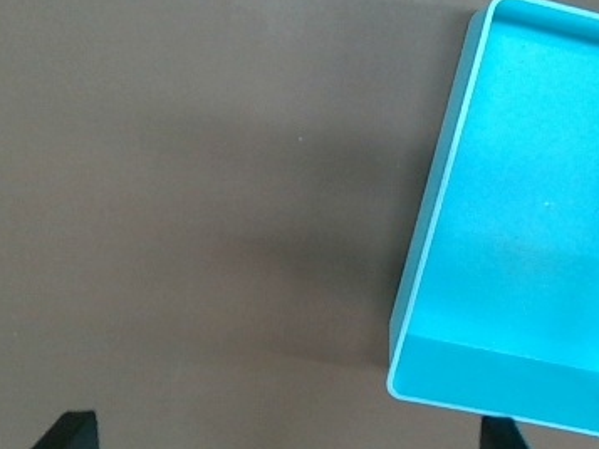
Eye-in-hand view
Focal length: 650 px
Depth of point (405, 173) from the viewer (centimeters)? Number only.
57

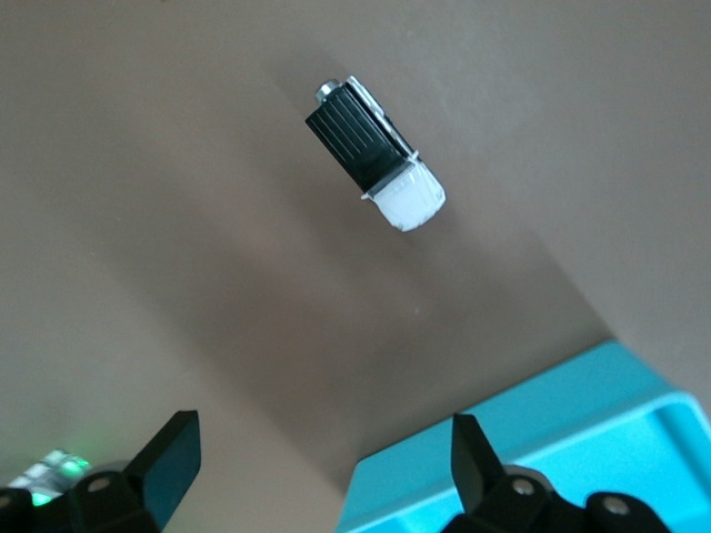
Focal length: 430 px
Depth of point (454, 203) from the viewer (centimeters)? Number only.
37

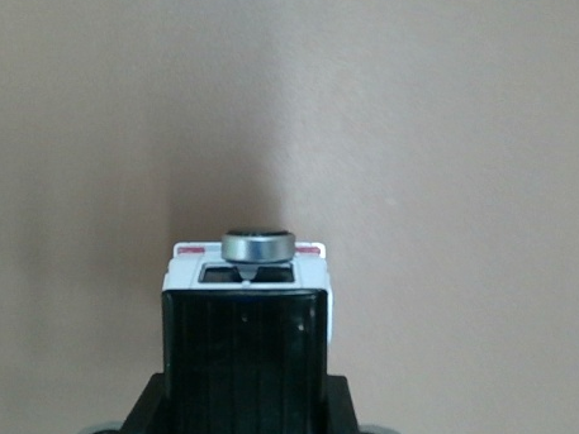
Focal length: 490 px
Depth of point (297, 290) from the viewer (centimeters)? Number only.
13

